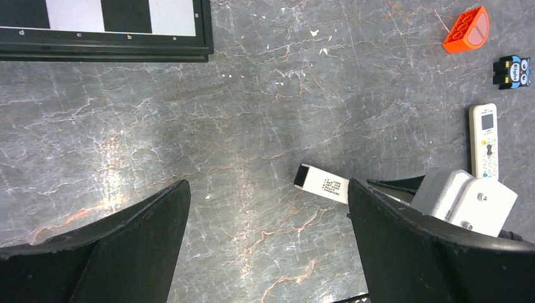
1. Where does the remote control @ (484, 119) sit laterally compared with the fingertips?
33.5 cm to the right to line up with the remote control @ (484, 119).
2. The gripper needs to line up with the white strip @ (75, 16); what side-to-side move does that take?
14.9 cm to the left.
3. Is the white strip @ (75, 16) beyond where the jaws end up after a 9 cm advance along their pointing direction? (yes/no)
Yes
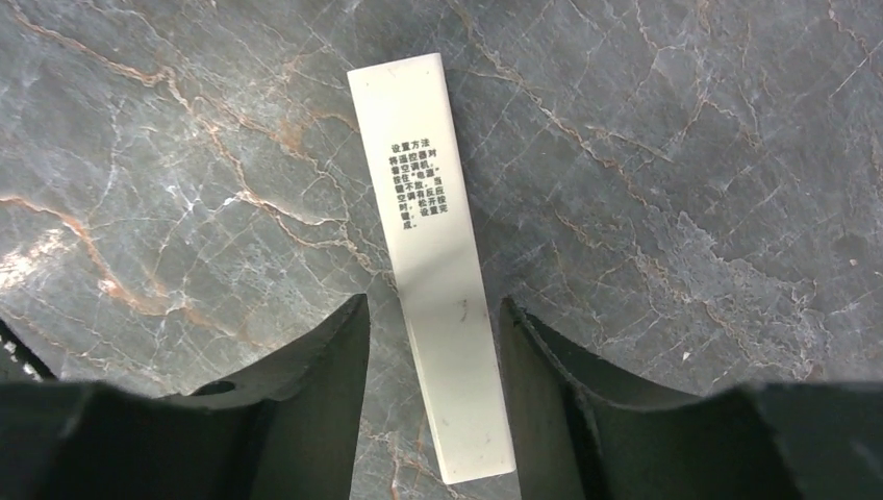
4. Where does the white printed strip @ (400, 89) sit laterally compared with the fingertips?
1.0 cm to the left to line up with the white printed strip.
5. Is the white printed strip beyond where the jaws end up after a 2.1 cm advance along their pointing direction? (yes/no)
Yes
